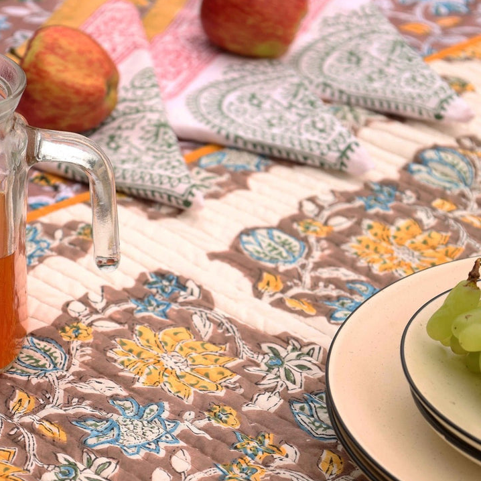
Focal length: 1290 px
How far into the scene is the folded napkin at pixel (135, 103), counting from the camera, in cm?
94.3 cm

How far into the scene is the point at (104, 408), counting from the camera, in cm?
70.3 cm

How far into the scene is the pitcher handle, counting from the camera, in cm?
70.2 cm

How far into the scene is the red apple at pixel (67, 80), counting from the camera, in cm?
88.8 cm

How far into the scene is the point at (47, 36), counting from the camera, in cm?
89.7 cm

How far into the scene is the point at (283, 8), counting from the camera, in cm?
101.2 cm

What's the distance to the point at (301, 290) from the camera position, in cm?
79.8 cm

